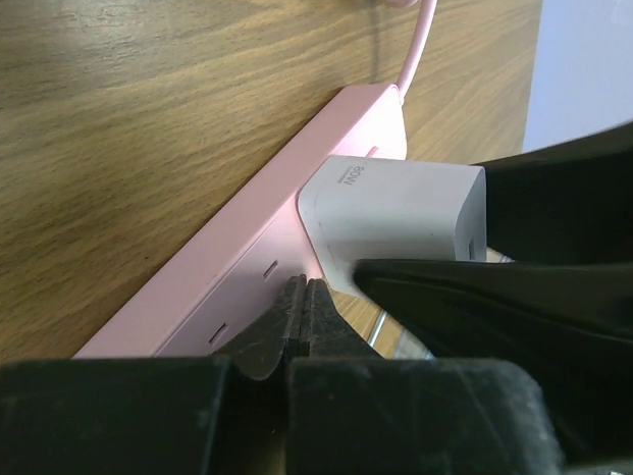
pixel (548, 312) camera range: 8 centimeters.
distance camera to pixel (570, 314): 8 centimeters.
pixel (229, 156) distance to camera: 15 centimeters.
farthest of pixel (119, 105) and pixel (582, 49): Pixel (582, 49).
